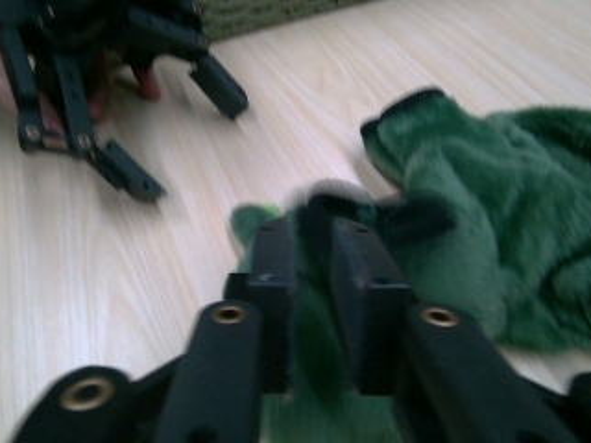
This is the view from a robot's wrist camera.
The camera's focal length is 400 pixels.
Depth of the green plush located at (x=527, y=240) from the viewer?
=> 0.169 metres
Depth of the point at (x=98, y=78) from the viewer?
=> 0.248 metres
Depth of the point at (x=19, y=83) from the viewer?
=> 0.177 metres
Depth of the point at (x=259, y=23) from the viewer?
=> 0.325 metres
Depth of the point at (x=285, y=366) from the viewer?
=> 0.073 metres
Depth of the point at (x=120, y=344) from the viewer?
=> 0.184 metres
